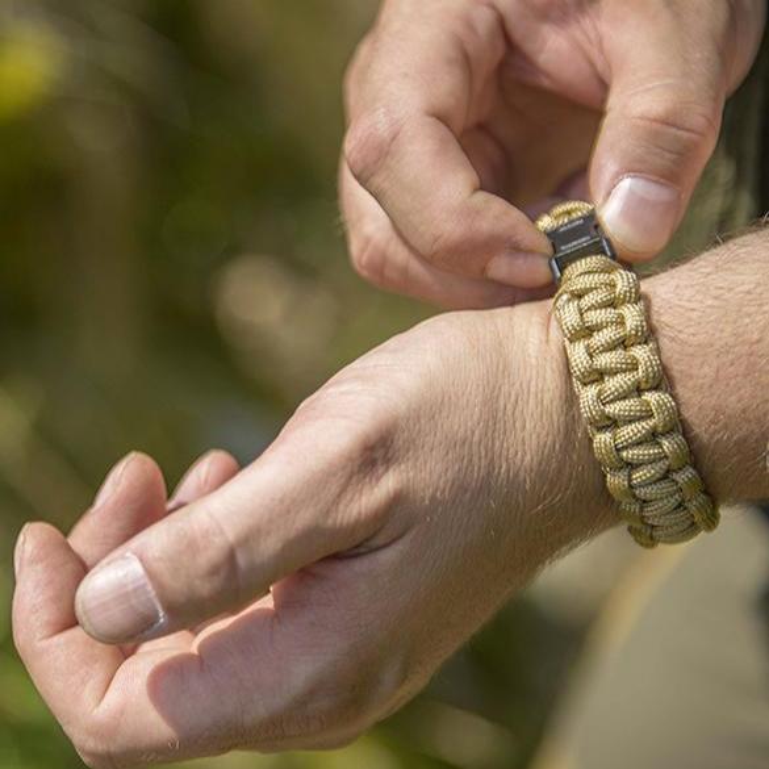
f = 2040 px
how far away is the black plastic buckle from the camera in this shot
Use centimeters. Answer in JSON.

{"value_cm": 47.9}

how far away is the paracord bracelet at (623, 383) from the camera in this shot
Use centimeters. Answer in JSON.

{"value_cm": 44.6}

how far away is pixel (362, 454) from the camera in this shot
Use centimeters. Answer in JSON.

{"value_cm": 44.2}

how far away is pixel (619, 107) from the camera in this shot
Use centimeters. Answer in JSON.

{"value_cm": 48.2}

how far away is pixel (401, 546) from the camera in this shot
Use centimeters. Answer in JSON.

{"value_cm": 44.9}

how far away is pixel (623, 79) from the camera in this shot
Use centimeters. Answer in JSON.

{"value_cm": 49.0}

